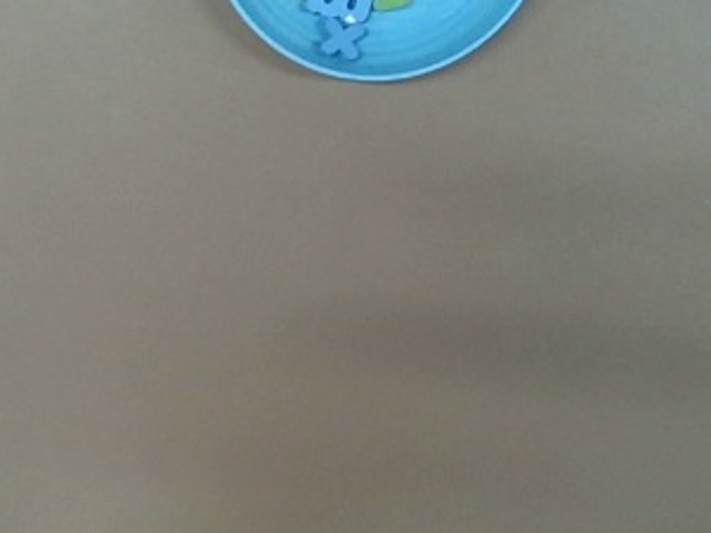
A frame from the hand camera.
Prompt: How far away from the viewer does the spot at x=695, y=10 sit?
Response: 22.7 inches.

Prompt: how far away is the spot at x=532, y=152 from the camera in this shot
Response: 23.0 inches.

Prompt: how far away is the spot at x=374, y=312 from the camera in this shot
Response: 23.6 inches.

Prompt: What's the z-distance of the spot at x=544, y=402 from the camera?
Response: 24.6 inches.

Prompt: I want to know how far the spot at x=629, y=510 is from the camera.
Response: 25.6 inches.

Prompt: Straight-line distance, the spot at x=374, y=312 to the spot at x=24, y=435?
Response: 9.7 inches.

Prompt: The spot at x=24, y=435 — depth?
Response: 23.3 inches.

